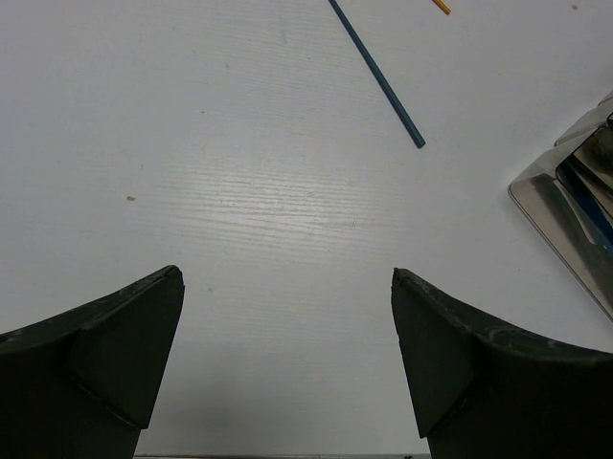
how far the blue chopstick at (378, 77) from the point at (416, 212)
Measure in inches.
5.5 in
how far the point at (348, 227) from the point at (403, 282)
Measure in inches.
8.6 in
how far the point at (98, 310) from the point at (112, 124)
Measure in inches.
11.1 in
how far the point at (157, 387) from the point at (591, 106)
Measure in inches.
19.9 in
Does the point at (591, 106) appear closer to the camera than the point at (112, 124) in this picture?
no
